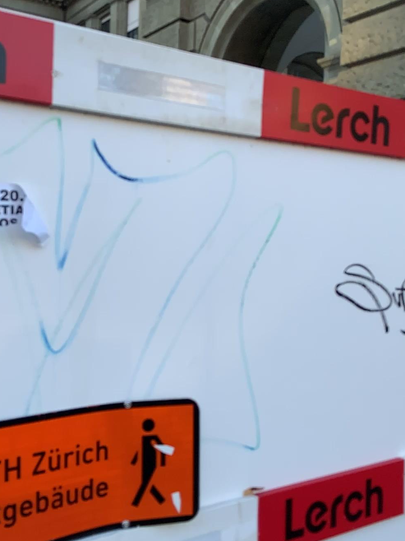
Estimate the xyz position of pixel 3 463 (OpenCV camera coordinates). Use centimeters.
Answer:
(-35, 34, 114)

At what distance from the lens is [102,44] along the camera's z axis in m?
1.25

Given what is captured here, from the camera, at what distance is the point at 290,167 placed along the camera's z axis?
154cm

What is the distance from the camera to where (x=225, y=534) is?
144cm

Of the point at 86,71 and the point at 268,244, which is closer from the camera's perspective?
the point at 86,71

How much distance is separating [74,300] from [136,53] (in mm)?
510

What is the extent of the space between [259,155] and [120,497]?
2.60 feet

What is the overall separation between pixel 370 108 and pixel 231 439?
2.98 ft

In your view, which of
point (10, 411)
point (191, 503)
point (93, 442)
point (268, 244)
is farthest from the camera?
point (268, 244)

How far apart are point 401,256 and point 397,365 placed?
0.97 ft

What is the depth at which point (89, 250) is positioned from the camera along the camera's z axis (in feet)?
4.09

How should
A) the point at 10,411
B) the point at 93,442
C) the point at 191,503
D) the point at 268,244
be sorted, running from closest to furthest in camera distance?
the point at 10,411, the point at 93,442, the point at 191,503, the point at 268,244

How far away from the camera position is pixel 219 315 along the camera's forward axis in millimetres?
1425

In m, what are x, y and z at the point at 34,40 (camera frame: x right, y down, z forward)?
(-0.31, -0.42, 1.15)

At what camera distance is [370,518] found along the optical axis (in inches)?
68.2

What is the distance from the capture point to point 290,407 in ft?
5.16

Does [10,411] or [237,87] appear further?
[237,87]

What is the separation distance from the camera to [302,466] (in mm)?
1599

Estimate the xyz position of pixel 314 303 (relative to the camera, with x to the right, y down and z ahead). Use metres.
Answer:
(0.28, 0.08, 1.61)

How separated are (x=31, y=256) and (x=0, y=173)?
0.53 feet

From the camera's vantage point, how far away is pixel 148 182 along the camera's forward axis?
1.31m

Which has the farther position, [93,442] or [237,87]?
[237,87]

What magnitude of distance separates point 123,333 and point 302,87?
75cm
